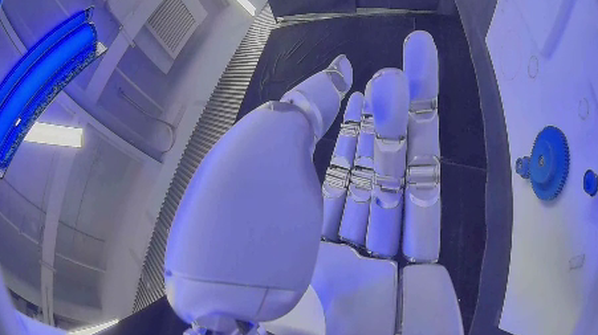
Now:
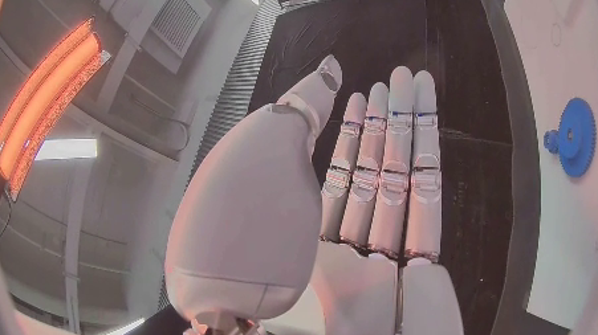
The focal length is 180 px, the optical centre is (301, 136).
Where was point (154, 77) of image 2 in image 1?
[145, 74]
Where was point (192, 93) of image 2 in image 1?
[181, 96]
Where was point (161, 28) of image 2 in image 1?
[155, 26]
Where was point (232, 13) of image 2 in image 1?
[227, 22]
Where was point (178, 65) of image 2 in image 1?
[169, 66]
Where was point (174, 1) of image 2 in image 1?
[171, 1]
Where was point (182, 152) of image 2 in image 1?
[166, 154]
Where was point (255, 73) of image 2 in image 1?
[245, 83]
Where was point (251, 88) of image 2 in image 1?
[240, 97]
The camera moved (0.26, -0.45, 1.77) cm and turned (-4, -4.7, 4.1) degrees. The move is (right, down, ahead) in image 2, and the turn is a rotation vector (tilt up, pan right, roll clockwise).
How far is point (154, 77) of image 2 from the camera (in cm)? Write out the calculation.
In image 1: (145, 74)
Lens distortion: too large to triangulate
Depth ≈ 120.6 cm
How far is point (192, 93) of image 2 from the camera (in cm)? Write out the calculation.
In image 1: (181, 96)
Lens distortion: too large to triangulate
Depth ≈ 140.3 cm
